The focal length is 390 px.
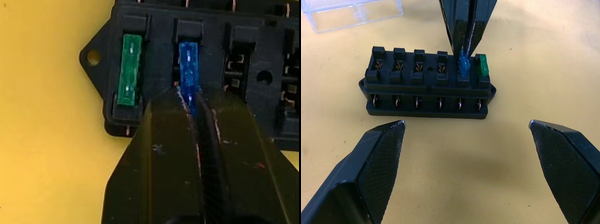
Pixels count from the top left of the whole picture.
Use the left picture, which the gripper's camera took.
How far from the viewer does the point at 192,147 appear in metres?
0.07

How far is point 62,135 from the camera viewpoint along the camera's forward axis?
13.4 centimetres

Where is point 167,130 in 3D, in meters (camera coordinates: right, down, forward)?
(0.003, 0.003, 0.073)

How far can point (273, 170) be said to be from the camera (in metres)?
0.07

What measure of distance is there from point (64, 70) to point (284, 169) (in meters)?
0.09

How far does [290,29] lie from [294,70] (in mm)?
13

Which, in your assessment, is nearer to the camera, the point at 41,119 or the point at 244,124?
the point at 244,124

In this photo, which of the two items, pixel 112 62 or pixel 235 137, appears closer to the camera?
pixel 235 137

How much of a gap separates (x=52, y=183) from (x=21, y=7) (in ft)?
0.20

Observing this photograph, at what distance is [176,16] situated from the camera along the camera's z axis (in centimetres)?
11.0

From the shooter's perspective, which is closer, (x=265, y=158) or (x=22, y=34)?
(x=265, y=158)

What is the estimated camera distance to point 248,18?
0.11m

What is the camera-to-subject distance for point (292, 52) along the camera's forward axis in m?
0.11

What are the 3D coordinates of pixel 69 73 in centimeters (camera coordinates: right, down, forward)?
(-2.7, -1.3, 13.1)

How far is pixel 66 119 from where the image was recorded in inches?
5.23

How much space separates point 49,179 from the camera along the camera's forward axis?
13.6 centimetres
